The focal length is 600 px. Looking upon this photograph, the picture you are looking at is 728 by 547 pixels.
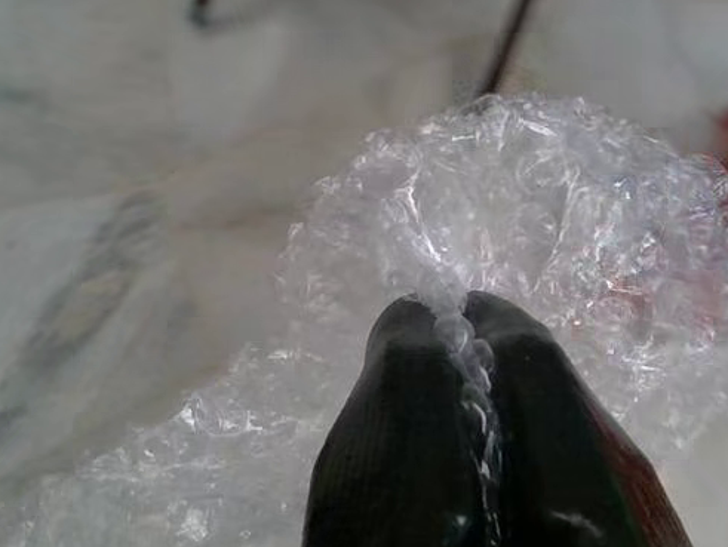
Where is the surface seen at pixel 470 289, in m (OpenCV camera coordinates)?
(0.017, 0.003, 0.099)

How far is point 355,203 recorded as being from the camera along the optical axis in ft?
0.38

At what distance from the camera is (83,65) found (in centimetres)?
86.7

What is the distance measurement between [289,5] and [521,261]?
866mm

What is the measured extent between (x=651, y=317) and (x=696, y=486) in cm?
69.1

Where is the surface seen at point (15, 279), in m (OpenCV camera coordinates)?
(-0.467, 0.008, 0.800)

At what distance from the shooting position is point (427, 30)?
2.812 feet

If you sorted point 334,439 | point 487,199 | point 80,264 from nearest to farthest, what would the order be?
1. point 334,439
2. point 487,199
3. point 80,264

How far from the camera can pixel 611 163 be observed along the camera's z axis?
11.9 cm

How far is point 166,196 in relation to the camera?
819 mm

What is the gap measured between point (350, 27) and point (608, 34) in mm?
361

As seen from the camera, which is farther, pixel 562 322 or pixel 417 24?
pixel 417 24

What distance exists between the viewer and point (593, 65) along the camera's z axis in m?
0.84

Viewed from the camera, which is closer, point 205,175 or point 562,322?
point 562,322

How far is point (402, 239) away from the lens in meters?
0.11

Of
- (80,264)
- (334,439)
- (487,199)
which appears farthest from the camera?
(80,264)

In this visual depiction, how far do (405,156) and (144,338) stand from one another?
720 millimetres

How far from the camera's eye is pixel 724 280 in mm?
125

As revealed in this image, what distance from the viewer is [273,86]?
849 mm

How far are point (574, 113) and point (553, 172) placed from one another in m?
0.01

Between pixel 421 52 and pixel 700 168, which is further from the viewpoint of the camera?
pixel 421 52

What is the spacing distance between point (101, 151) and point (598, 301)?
0.85 meters

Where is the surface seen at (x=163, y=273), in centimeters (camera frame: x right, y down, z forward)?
(-26.5, 0.1, 79.3)
